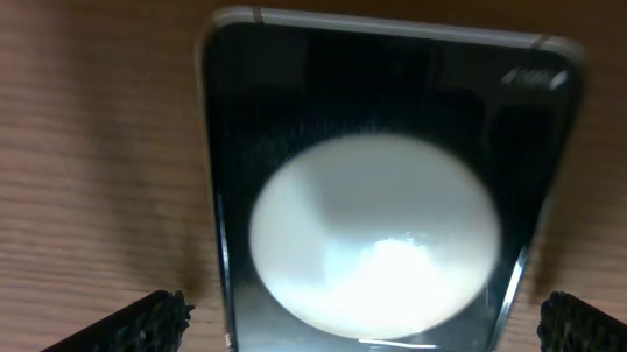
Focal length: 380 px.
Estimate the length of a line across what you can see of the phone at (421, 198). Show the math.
Real size ≈ 7.4 cm
Endpoints: (212, 198), (547, 198)
Size in the image = 547 - 212 = 335 px
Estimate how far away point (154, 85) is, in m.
0.08
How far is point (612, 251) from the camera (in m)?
0.09
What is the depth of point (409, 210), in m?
0.08
